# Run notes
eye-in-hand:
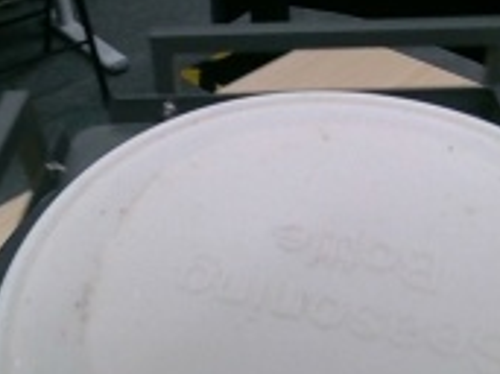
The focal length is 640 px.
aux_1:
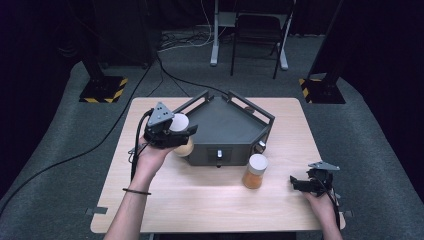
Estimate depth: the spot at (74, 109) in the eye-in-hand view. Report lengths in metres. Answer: roughly 2.18 metres
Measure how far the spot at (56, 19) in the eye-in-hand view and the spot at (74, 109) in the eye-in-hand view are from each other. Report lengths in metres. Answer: roughly 0.59 metres
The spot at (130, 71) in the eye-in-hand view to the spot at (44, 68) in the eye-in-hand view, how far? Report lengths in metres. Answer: roughly 0.36 metres
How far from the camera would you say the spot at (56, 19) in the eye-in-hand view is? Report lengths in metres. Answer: roughly 2.56 metres
